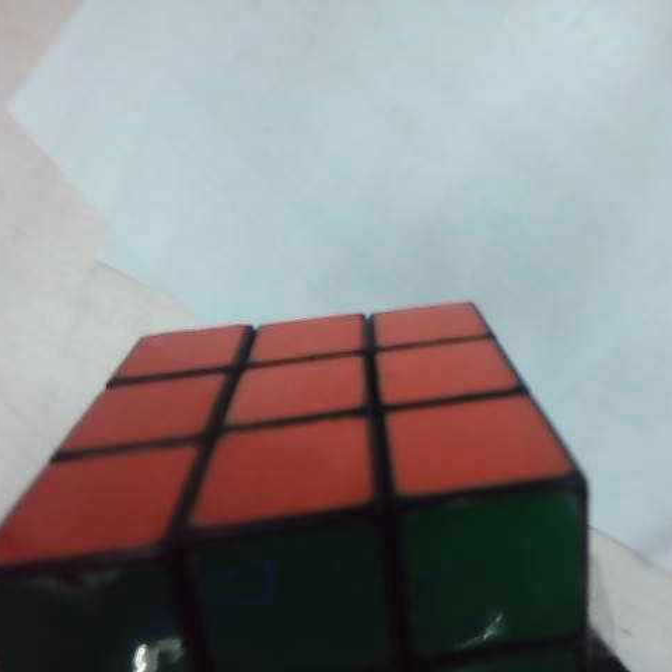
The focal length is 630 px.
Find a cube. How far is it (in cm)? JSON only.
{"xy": [338, 490], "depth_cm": 6.7}
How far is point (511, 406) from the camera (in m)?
0.080
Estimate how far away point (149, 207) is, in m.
0.223
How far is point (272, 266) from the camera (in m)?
0.213
